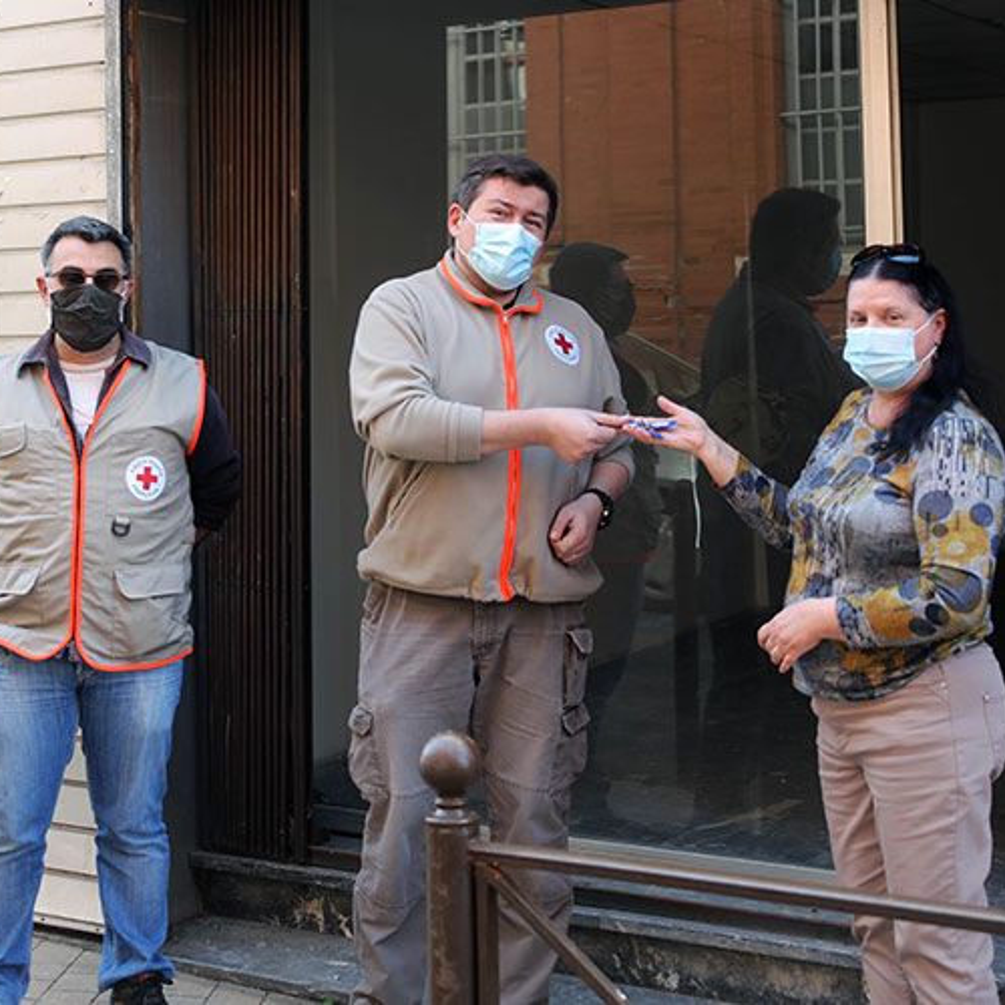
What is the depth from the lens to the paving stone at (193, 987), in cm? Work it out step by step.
Edges: (166, 988), (215, 988)
Real size parallel to the image plane ~ 13.8 cm
Apparent size = 215 - 166 = 49 px
Focal length ~ 1780 px
Distance = focal length * real size / apparent size = 1780 * 13.8 / 49 = 501.3 cm
